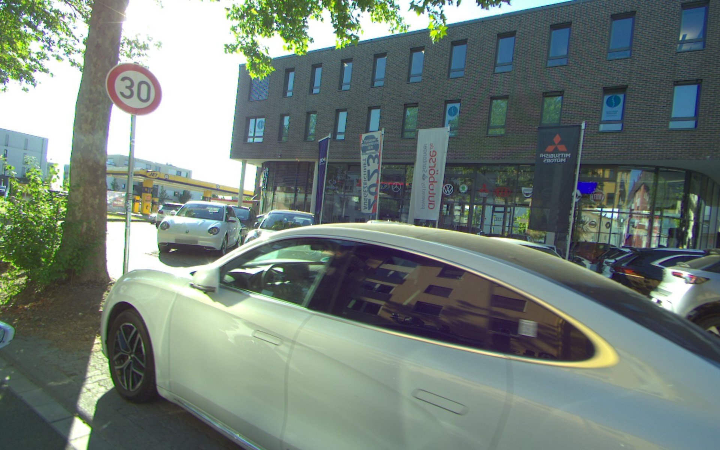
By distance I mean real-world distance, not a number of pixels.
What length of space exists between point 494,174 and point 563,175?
31.4ft

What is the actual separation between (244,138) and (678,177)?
27527 mm

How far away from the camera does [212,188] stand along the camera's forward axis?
50.0 meters

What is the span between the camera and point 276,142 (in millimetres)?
27211

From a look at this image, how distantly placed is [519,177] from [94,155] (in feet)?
72.5

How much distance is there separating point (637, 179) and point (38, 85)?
93.6ft

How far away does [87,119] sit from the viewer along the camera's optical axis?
5.04m

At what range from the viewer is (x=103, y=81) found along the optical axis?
4047 millimetres

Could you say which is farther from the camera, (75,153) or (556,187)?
(556,187)

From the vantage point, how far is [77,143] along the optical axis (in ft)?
16.4

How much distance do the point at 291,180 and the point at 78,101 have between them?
888 inches

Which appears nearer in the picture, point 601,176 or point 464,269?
point 464,269

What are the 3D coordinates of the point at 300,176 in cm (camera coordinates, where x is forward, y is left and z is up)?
(2689, 441, 408)

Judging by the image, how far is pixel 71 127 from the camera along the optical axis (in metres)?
4.92

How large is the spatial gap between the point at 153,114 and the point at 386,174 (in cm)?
2366

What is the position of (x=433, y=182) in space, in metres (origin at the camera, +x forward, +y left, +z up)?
(16.63, -3.23, 2.26)

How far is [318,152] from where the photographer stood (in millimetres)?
25148

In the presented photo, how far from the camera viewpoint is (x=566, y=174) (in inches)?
546

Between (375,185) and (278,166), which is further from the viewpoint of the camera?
(278,166)

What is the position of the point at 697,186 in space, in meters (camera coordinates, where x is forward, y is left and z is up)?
(18.36, -16.64, 2.33)

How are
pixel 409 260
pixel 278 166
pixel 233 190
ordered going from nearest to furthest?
pixel 409 260 → pixel 278 166 → pixel 233 190

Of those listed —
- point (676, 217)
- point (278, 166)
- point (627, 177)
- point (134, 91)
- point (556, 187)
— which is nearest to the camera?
point (134, 91)

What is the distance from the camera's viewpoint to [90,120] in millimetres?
5021
